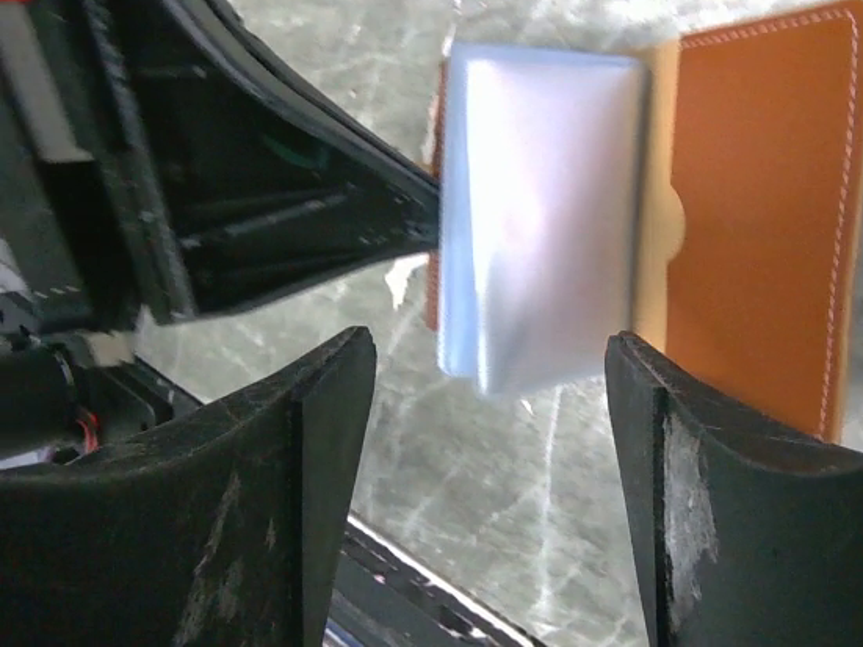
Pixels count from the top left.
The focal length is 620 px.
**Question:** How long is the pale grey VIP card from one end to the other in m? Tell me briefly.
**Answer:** I'd guess 0.096 m.

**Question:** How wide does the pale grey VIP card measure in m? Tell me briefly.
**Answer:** 0.056 m, roughly.

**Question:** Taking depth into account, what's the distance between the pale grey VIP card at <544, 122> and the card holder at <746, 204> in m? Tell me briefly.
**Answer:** They're about 0.057 m apart.

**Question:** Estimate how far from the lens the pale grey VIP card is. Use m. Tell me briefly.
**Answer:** It's about 0.168 m away.

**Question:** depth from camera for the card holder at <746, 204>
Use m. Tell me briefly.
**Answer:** The card holder at <746, 204> sits about 0.155 m away.

